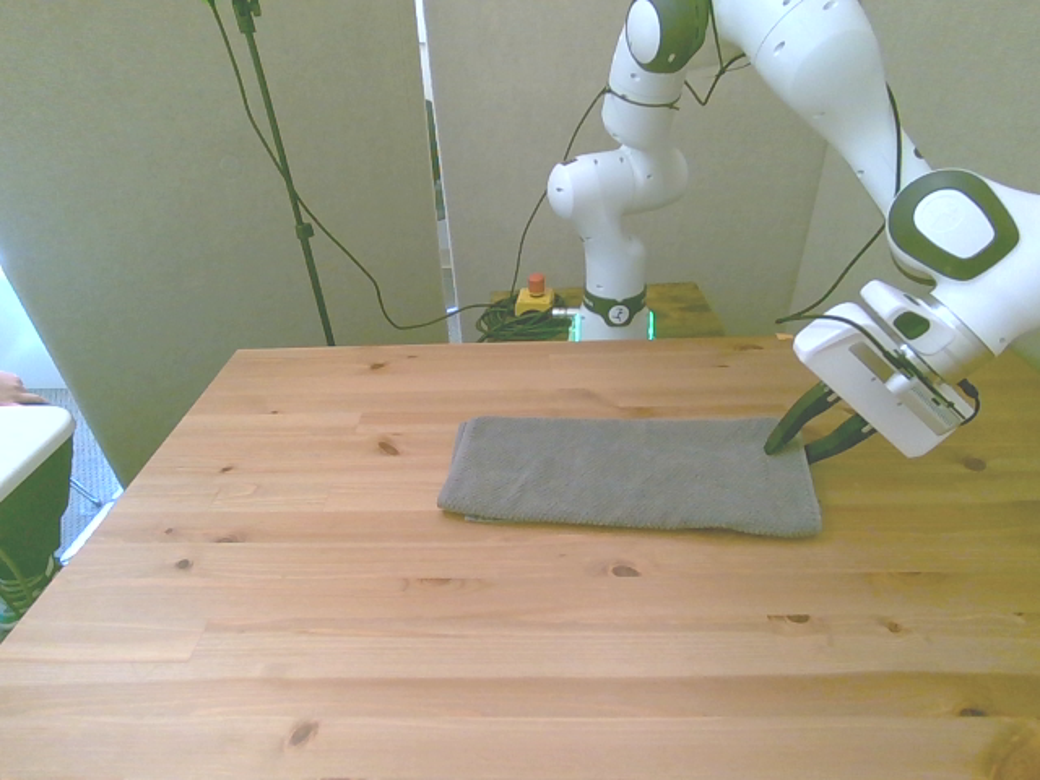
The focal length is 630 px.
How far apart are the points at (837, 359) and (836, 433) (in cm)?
10.8
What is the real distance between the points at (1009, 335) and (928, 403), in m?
0.099
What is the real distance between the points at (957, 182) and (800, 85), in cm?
19.0
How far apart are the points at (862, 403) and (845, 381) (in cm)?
3.5
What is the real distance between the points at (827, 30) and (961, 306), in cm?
30.3
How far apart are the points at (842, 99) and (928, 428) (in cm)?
35.9
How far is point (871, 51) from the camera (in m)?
0.644
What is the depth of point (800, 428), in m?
0.684
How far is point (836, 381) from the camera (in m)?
0.644
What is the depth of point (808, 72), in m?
0.654
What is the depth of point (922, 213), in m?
0.593
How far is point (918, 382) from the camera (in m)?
0.638
